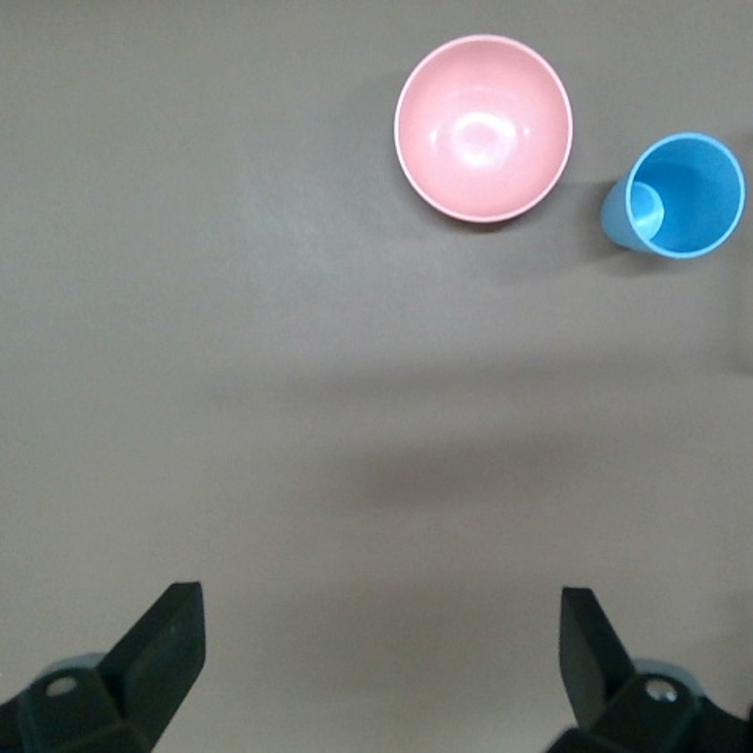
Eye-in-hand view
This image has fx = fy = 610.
Question: how far to strafe and how far to raise or lower to aim at the bowl located at <483, 118>
Answer: right by 6.0 centimetres; up by 23.2 centimetres

Question: Along the line the hand is pointing, how far ahead of the fingertips does the bowl located at <483, 118> lie?
Answer: 35.5 centimetres

